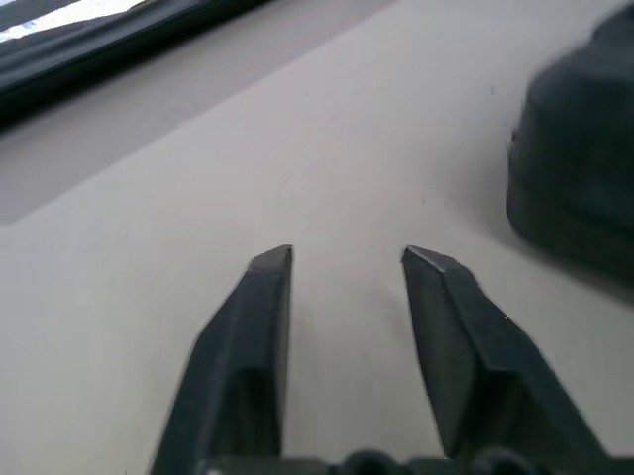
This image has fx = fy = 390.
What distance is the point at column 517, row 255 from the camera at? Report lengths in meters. Measured from the camera, the point at column 517, row 255 is 0.135 meters away.
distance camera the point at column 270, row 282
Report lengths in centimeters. The point at column 270, row 282 lies at roughly 7.3 centimeters from the camera.
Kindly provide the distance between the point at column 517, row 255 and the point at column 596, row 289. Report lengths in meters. distance from the point at column 517, row 255 to the point at column 596, row 289 is roughly 0.025 meters
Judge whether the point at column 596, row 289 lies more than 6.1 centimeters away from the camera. Yes
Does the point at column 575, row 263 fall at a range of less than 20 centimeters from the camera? Yes
